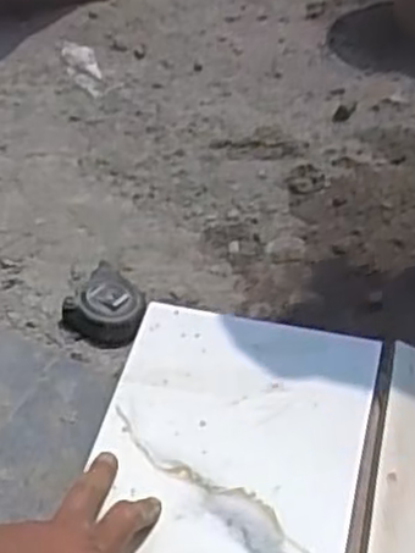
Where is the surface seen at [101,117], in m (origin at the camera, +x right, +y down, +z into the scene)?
(-0.138, -0.205, 1.214)

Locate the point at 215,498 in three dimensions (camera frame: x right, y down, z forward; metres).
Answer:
(0.005, 0.150, 0.598)

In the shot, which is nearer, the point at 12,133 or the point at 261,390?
the point at 261,390

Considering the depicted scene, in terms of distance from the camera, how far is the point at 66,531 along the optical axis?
0.523 m

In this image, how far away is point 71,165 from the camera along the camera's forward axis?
1.104m

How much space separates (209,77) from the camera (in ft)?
4.222

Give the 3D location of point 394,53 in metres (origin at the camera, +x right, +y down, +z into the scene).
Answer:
(0.258, -0.303, 1.286)

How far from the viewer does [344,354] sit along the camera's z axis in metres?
0.676

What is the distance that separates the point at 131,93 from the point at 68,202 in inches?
11.09

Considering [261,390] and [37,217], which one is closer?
[261,390]

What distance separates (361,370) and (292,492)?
11.3cm

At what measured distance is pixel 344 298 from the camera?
2.962 feet

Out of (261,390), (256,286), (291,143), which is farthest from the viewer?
(291,143)

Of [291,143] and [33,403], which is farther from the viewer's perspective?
[291,143]

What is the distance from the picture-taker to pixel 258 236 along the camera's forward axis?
99.9 cm

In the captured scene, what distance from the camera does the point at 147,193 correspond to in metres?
1.080

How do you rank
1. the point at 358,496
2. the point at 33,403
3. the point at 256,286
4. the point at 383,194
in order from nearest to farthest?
the point at 358,496 → the point at 33,403 → the point at 256,286 → the point at 383,194

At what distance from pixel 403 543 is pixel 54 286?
0.474m

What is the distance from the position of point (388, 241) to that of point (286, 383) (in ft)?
1.167

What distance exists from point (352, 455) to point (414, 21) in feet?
2.782

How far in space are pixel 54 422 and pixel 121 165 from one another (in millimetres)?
447

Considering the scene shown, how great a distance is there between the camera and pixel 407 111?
1.192m

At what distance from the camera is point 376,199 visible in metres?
1.029
